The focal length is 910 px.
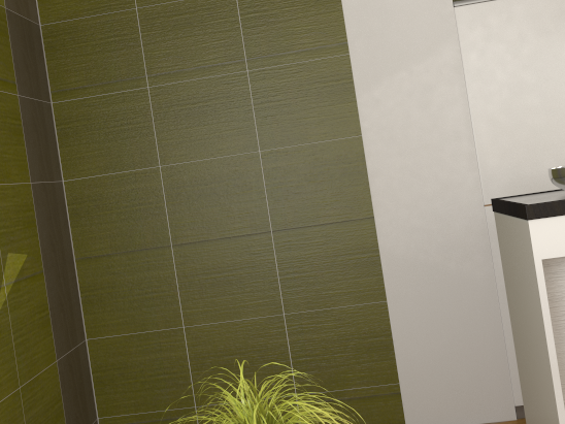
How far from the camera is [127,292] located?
4.73m

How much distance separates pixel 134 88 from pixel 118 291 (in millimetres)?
1060

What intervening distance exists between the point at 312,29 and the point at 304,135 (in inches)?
21.2

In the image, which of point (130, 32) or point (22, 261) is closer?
point (22, 261)

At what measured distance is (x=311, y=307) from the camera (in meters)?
4.69

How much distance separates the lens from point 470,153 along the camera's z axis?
4.62 m

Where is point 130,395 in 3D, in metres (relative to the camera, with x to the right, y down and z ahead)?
(-0.79, 0.95, 4.75)

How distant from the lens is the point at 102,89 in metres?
4.68

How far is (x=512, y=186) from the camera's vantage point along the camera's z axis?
462 centimetres

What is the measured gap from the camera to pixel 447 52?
4.60m

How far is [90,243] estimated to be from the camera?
472 cm

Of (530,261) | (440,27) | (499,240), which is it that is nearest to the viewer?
(530,261)

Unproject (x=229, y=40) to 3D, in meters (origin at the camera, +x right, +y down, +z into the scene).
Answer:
(-0.27, -0.88, 4.64)

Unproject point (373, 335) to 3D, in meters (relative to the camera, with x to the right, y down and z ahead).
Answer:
(0.45, 0.62, 4.68)

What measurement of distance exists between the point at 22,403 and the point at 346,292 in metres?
1.74

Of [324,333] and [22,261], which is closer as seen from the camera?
[22,261]

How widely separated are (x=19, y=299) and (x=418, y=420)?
82.5 inches

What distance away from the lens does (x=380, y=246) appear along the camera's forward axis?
15.3 feet

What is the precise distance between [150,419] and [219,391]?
1.29 feet

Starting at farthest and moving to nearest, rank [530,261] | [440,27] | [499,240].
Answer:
[440,27]
[499,240]
[530,261]

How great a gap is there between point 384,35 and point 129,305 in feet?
6.22

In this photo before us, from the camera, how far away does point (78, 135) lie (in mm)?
4697

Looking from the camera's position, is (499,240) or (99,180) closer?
(499,240)
